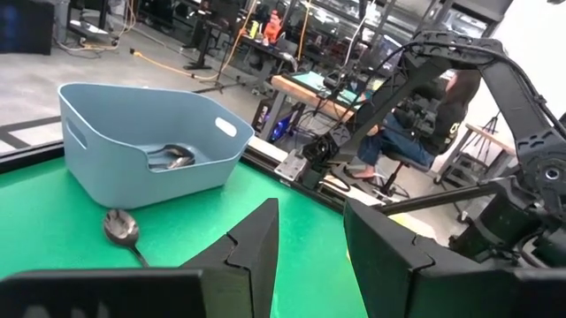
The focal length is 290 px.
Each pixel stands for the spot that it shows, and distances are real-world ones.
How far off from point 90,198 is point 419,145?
7.227ft

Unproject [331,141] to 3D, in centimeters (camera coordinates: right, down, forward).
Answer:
(9.5, -4.2, 60.4)

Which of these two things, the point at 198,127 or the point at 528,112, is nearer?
the point at 528,112

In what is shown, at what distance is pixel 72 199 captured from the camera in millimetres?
380

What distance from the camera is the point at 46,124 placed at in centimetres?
178.9

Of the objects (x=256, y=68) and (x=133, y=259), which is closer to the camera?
(x=133, y=259)

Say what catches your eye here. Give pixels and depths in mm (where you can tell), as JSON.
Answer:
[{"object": "lone spoon", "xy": [122, 231], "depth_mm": 350}, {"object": "grey-blue bin", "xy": [146, 146]}]

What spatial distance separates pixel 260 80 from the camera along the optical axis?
14.161 feet

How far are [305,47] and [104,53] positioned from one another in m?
2.552

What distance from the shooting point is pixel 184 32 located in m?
4.893

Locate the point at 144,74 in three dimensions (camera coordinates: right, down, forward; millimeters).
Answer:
(-1620, -999, 3259)

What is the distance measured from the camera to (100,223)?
36.3cm

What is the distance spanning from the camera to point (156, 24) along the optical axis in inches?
193.33

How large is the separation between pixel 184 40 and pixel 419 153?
4.418m

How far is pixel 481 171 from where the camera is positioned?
3957mm

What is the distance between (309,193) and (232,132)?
0.725 ft

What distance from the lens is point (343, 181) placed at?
2.430 feet

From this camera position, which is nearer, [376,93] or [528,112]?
[528,112]
